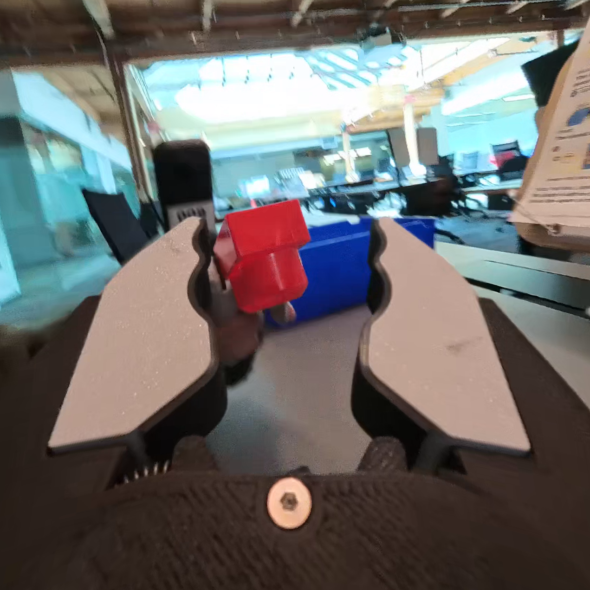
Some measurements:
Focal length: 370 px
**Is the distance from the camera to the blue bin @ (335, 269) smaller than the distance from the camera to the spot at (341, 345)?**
No.

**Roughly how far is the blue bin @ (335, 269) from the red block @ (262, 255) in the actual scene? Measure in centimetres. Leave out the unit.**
36.3

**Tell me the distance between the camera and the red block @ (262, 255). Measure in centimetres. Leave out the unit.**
15.0

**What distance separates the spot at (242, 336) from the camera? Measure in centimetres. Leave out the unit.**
28.7

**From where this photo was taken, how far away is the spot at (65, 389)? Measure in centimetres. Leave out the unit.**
7.1

